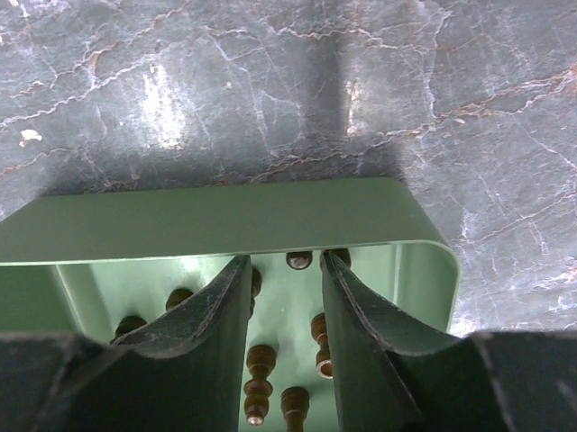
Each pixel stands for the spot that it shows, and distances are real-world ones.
Between the spot at column 261, row 25 and the spot at column 48, row 230, how far is it? Round it.
About 11 centimetres
farther from camera: the spot at column 501, row 251 than the spot at column 301, row 42? (yes/no)
Yes
What distance is there between the spot at column 501, row 251 and the spot at column 305, row 314? Round it.
About 10 centimetres
Checking: how far is the spot at column 48, row 230 from my camera right now? Round it.
About 14 centimetres
closer to camera: the spot at column 152, row 56 or the spot at column 305, row 314?
The spot at column 152, row 56
So how far is the spot at column 301, row 42 from the spot at column 511, row 403? Round it.
About 14 centimetres
Which one is farther, camera-wise: the spot at column 511, row 403 or the spot at column 261, row 25?
The spot at column 261, row 25
